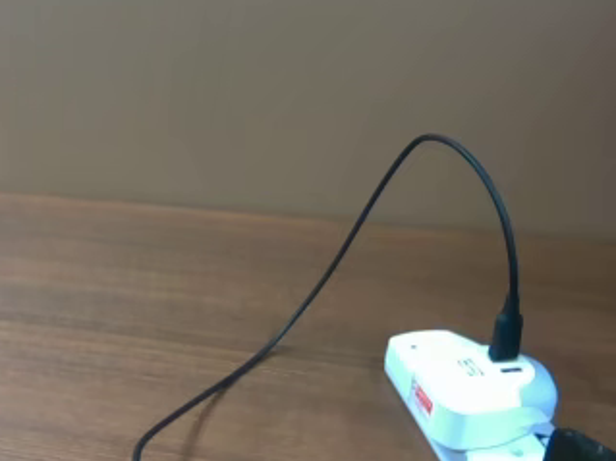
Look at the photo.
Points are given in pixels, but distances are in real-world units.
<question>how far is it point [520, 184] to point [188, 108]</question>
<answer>32.6 cm</answer>
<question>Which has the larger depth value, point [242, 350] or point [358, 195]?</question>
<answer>point [358, 195]</answer>
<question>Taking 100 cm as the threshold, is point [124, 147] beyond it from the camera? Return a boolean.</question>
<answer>false</answer>
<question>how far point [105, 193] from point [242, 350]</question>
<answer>30.0 cm</answer>
